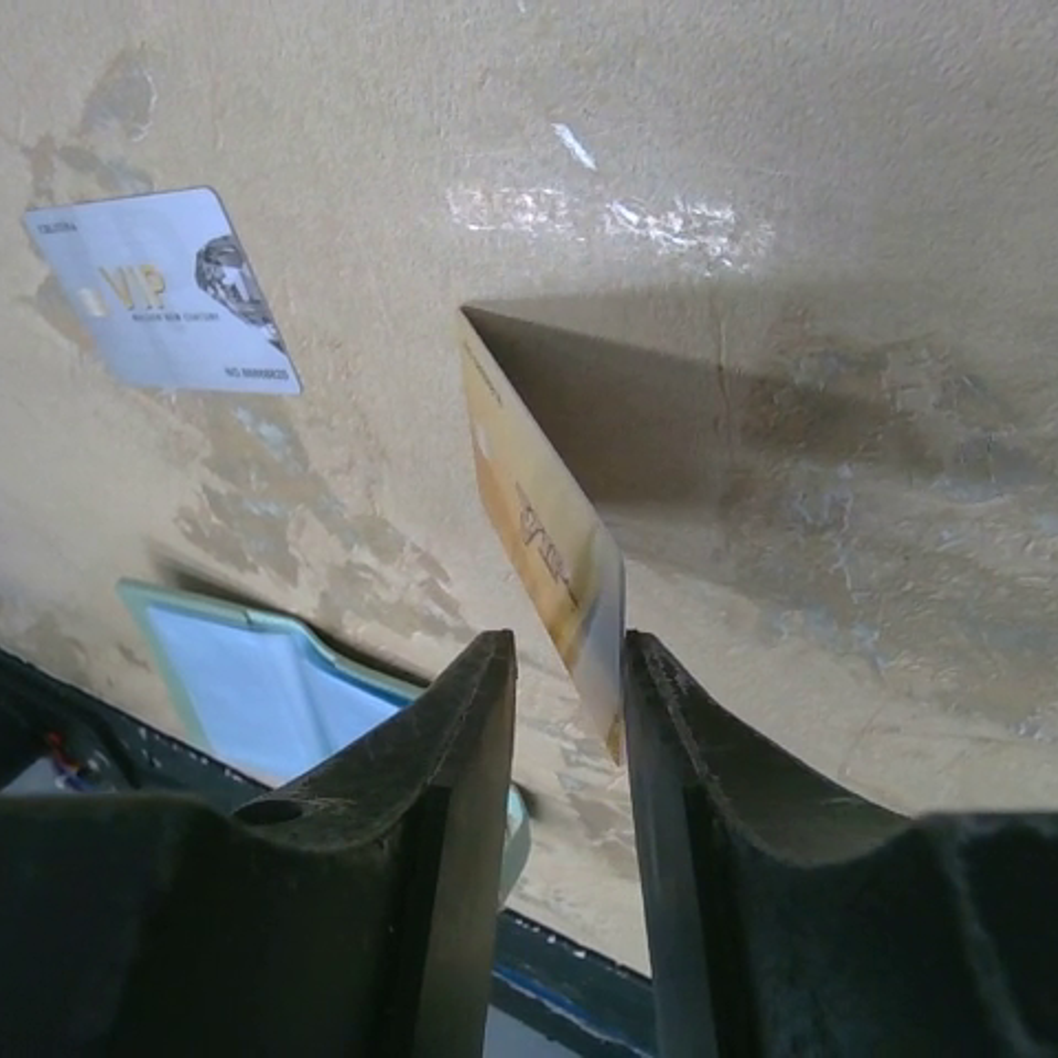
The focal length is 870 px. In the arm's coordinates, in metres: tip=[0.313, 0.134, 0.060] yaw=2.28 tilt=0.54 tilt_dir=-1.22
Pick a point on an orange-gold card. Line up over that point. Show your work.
Orange-gold card: at (567, 560)
Where the gripper would land: (588, 616)
Error right in the image ≈ -0.007 m
Error up in the image ≈ 0.007 m
Image right, in the arm's axes = (cos(yaw), sin(yaw)) = (cos(2.28), sin(2.28)) = (-0.651, 0.759)
Image up, in the arm's axes = (-sin(yaw), cos(yaw)) = (-0.759, -0.651)
Move = error right · image right + error up · image up = -0.007 · (-0.651, 0.759) + 0.007 · (-0.759, -0.651) = (-0.001, -0.010) m
Goal = tip + move = (0.313, 0.134) + (-0.001, -0.010) = (0.312, 0.124) m
Length of the move = √((-0.001)² + (-0.010)²) = 0.010 m
Lined up before moving (within 0.02 m)? 0.010 < 0.02, so yes
